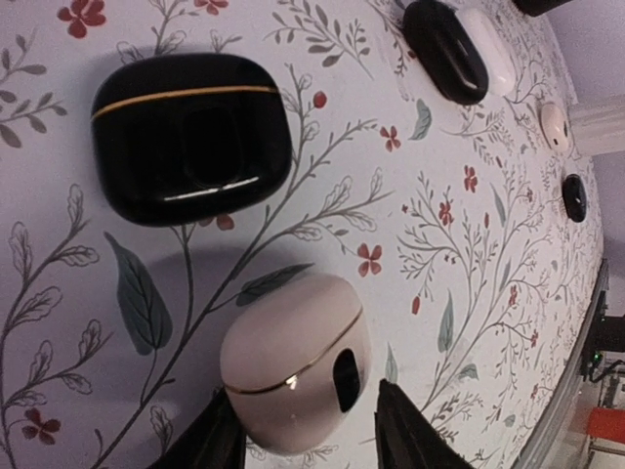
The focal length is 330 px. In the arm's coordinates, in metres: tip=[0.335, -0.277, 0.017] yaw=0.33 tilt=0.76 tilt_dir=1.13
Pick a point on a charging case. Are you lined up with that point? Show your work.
Charging case: pixel (296, 352)
Spot straight below the gripper: (287, 384)
Offset right in the image ≈ -0.016 m (measured in the arm's xy plane; from this camera angle, the point appears right of the landing spot)
Offset up in the image ≈ 0.024 m
Image right, in the arm's axes = (cos(yaw), sin(yaw)) = (cos(0.33), sin(0.33)) = (0.946, 0.324)
Image up, in the arm's axes = (-sin(yaw), cos(yaw)) = (-0.324, 0.946)
Move = offset right × image right + offset up × image up = -0.016 × (0.946, 0.324) + 0.024 × (-0.324, 0.946) = (-0.023, 0.018) m
New position = tip + move = (0.335, -0.277) + (-0.023, 0.018) = (0.312, -0.259) m
Length of the move = √((-0.023)² + 0.018²) = 0.029 m
Lined up (within 0.02 m)? 0.029 ≥ 0.02, so no
